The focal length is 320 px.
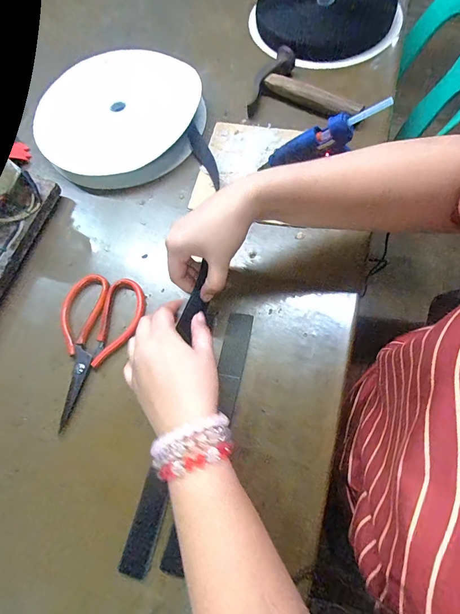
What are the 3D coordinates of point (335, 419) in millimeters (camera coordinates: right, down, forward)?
(108, 114, 331)

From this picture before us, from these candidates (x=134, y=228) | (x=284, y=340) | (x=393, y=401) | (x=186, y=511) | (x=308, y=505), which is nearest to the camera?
(x=186, y=511)

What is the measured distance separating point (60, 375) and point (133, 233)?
0.198 metres

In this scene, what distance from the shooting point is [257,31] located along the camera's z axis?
556 millimetres

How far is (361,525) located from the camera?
0.881ft

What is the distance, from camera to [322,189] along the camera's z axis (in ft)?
0.958

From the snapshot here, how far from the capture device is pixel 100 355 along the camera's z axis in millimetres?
366

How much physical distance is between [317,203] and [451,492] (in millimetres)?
234

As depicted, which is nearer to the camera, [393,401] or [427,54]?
[393,401]

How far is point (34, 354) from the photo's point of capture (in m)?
0.377

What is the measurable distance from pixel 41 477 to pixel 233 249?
30.0 centimetres

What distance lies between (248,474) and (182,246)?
227 millimetres

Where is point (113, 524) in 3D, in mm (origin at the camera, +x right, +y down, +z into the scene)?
(-112, 207, 309)

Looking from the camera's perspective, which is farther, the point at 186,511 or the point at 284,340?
the point at 284,340

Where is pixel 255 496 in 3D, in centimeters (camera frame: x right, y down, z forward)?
(2.3, 17.7, 30.2)

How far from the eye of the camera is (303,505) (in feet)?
0.987

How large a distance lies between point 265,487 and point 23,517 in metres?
0.236

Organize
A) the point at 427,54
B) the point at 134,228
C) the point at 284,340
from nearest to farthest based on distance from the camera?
the point at 284,340 < the point at 134,228 < the point at 427,54

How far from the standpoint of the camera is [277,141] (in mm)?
453

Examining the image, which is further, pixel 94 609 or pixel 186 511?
pixel 94 609

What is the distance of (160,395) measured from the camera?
0.826ft

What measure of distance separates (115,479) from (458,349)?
0.321 meters

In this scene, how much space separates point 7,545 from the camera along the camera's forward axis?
305 millimetres
